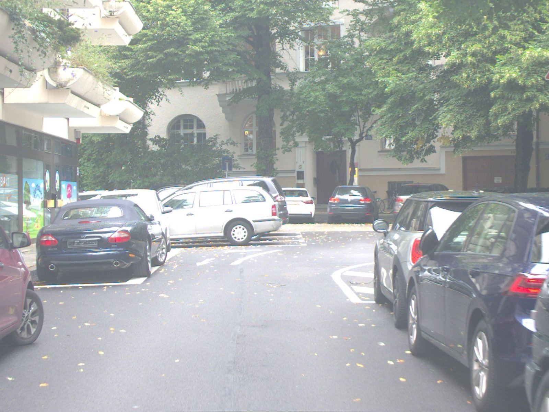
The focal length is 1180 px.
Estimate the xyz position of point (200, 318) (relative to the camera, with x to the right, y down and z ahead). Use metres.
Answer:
(-0.82, 1.24, 13.15)

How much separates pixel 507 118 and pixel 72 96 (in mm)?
18525

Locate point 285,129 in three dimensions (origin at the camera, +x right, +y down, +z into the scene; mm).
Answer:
(518, -3685, 57082)

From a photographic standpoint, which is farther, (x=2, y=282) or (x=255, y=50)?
(x=255, y=50)

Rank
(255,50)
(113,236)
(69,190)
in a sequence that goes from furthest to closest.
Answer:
(255,50), (69,190), (113,236)

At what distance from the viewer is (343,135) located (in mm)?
55416

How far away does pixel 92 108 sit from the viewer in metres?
27.3

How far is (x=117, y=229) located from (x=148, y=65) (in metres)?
26.9

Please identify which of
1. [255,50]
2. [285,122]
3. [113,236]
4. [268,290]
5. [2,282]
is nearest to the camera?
[2,282]

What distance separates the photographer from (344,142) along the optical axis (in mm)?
55966

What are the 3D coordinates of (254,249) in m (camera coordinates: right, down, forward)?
(-0.45, 0.95, 26.14)

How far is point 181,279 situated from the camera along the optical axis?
18527 mm

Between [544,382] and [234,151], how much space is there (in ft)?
152

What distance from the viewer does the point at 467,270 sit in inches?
343

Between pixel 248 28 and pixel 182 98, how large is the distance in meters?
9.93

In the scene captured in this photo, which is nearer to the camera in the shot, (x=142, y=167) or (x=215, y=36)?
(x=215, y=36)

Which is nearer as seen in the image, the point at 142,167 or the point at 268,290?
the point at 268,290

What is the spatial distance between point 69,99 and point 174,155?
1040 inches

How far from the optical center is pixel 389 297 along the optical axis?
47.4 feet

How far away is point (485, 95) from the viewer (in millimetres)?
40372

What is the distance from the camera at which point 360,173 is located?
182 ft

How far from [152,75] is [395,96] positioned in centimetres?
923

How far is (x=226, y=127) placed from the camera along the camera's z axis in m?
58.7
